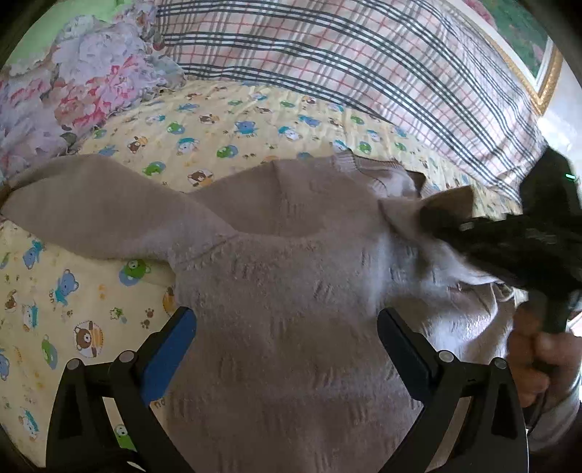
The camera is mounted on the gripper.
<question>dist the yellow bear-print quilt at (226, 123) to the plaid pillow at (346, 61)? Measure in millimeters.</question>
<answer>258 millimetres.</answer>
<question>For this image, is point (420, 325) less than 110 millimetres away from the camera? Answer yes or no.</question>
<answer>No.</answer>
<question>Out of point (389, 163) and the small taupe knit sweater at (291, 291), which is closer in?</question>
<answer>The small taupe knit sweater at (291, 291).</answer>
